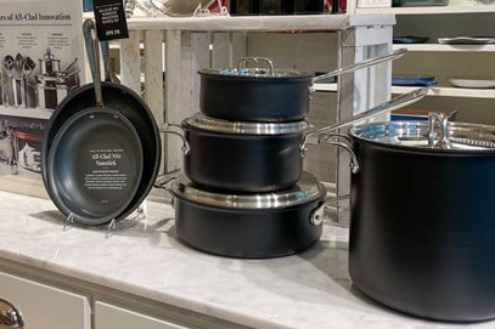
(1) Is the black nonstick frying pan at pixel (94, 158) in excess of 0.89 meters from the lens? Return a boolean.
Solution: true
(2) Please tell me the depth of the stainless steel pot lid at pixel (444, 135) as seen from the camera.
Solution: 1.34 meters
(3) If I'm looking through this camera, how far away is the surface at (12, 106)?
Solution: 1.89 meters
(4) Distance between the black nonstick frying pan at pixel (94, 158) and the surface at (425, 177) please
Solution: 0.66 meters
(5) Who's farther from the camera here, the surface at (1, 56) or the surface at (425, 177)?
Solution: the surface at (1, 56)
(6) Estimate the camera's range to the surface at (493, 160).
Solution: 1.24 meters
